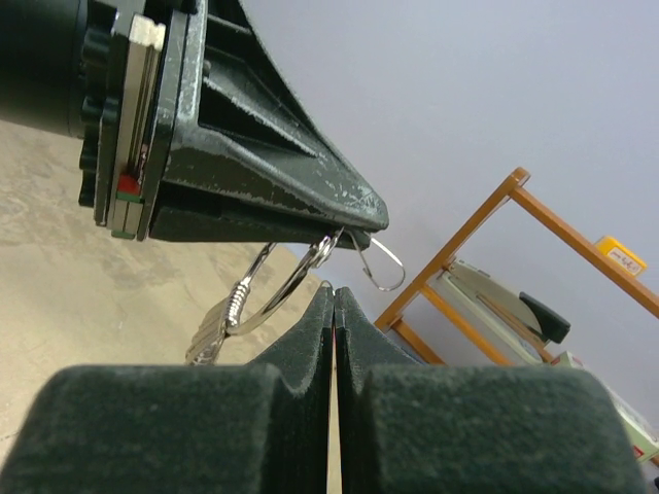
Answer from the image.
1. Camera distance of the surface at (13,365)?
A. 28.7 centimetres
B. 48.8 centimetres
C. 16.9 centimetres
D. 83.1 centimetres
A
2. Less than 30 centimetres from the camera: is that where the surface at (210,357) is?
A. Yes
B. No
A
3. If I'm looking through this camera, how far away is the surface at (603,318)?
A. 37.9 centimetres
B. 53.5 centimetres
B
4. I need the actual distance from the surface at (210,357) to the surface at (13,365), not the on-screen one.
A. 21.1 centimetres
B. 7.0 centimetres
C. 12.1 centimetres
A
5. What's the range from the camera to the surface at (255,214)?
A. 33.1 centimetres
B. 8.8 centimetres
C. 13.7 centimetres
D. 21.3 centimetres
C
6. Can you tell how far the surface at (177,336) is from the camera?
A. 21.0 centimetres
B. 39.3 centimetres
B
